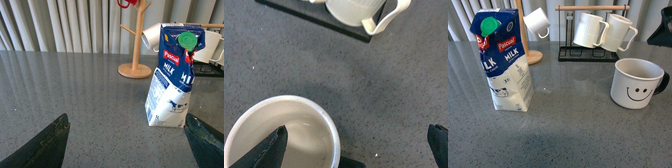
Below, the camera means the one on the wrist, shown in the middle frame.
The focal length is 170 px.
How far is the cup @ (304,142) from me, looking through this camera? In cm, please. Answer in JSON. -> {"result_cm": 23.5}
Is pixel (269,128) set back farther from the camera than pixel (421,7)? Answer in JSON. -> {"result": false}
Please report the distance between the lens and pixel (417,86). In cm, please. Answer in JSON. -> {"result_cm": 28.5}
